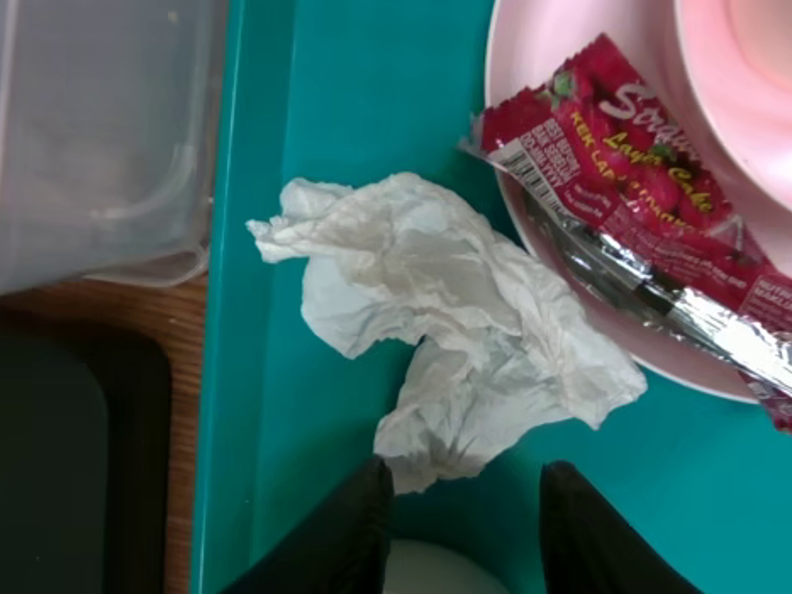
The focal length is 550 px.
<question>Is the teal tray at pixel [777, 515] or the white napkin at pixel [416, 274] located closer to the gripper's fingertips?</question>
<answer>The white napkin.</answer>
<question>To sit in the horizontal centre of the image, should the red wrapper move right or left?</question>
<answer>Left.</answer>
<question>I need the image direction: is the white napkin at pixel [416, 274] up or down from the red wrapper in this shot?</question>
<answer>Down.</answer>
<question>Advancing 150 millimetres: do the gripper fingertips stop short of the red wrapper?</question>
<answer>No.</answer>
